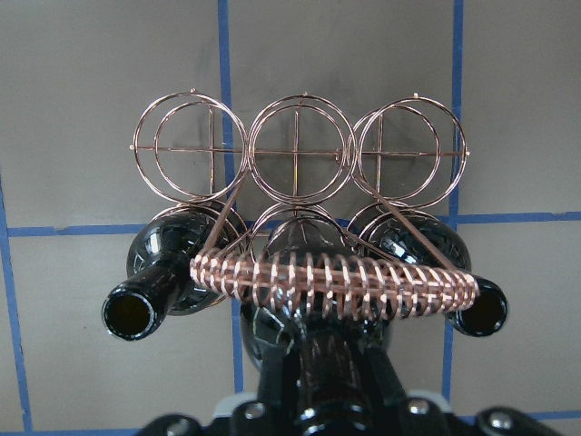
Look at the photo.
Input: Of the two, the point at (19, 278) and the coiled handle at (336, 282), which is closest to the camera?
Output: coiled handle at (336, 282)
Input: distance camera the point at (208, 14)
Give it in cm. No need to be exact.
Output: 42
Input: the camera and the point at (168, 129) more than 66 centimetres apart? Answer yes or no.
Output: no
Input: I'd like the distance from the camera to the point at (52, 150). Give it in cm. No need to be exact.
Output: 43
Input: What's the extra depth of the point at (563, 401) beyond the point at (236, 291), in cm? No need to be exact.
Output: 36
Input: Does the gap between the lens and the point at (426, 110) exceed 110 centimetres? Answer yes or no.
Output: no
